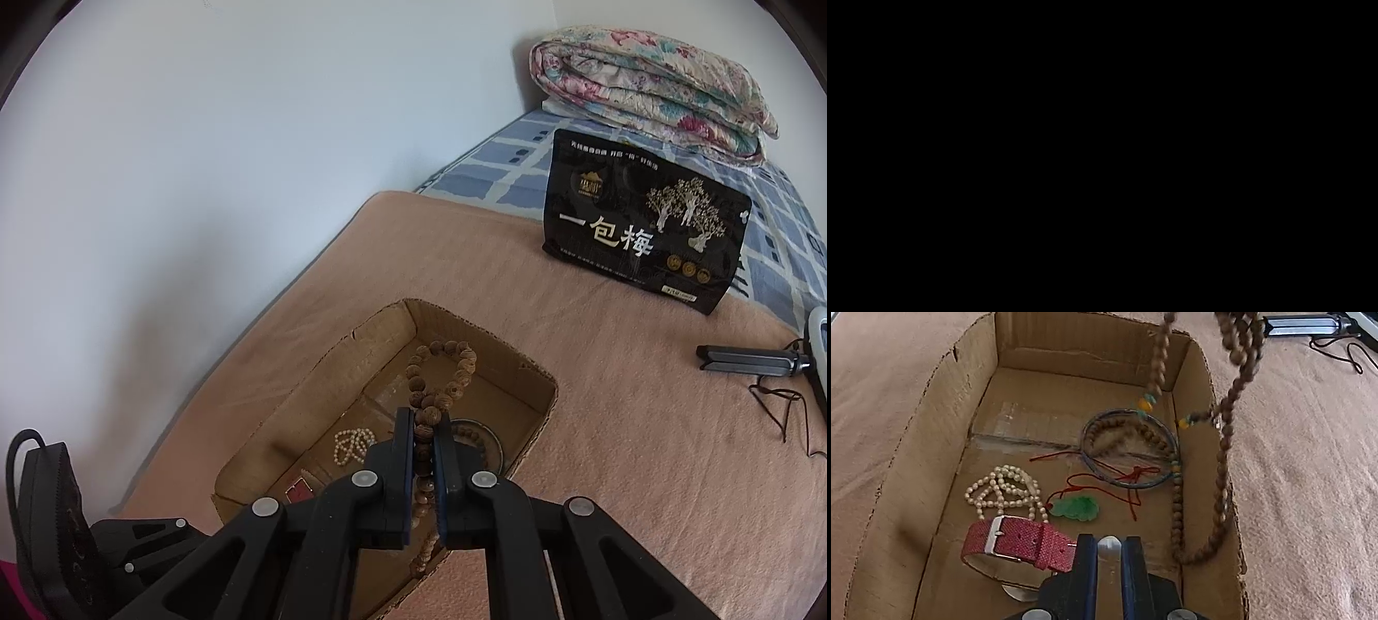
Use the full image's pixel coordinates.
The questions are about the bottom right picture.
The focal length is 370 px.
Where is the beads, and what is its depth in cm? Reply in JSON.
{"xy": [1225, 458], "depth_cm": 19.4}
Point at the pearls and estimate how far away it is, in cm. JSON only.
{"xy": [1002, 490], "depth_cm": 23.2}
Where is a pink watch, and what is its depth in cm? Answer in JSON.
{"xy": [1016, 546], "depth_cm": 15.2}
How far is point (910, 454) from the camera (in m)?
0.182
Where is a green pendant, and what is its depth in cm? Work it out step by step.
Position in the image: (1078, 506)
Edges: (1052, 505), (1098, 508)
Span in the image = √((1098 - 1052)² + (508 - 505)²) = 46 px
True span ≈ 3.0 cm
Distance from the camera = focal length · true span / span in the image = 370 · 3.0 / 46 = 24.1 cm
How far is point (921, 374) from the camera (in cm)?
28.8
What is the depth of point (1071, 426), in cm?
27.1
